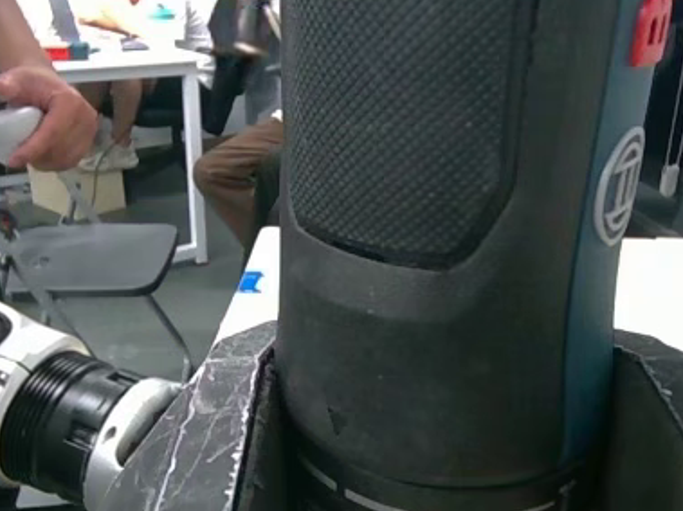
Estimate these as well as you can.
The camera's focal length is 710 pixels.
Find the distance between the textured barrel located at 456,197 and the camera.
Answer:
6.2 cm
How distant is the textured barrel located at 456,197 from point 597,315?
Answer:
2.0 cm
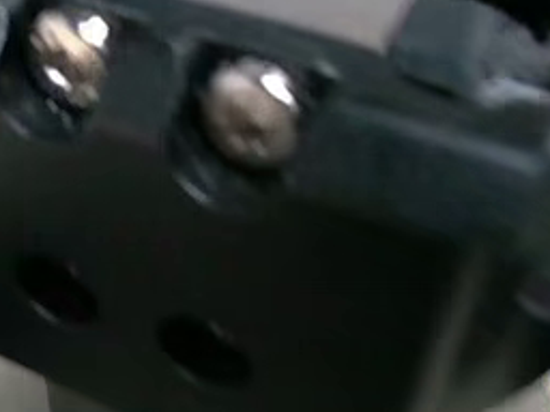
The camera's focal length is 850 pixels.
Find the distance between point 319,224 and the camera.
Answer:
4.7 cm
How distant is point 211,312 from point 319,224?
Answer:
0.9 cm
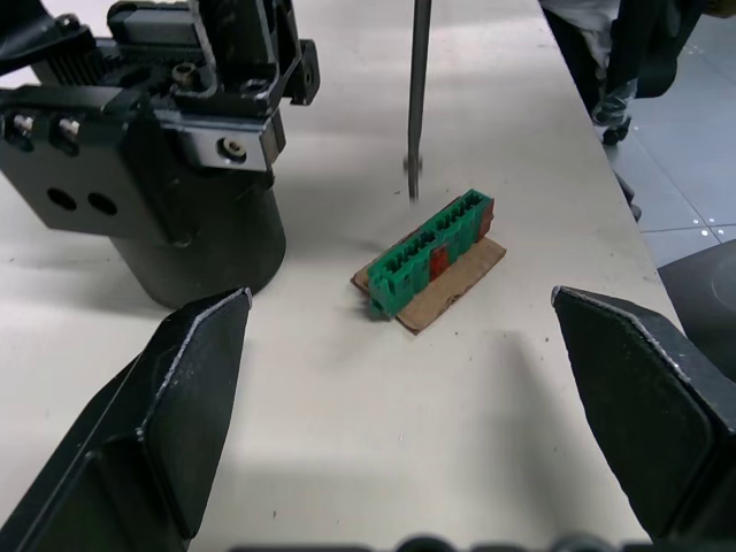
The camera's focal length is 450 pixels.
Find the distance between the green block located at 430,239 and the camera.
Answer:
12.8 cm
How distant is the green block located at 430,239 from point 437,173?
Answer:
4.8 cm
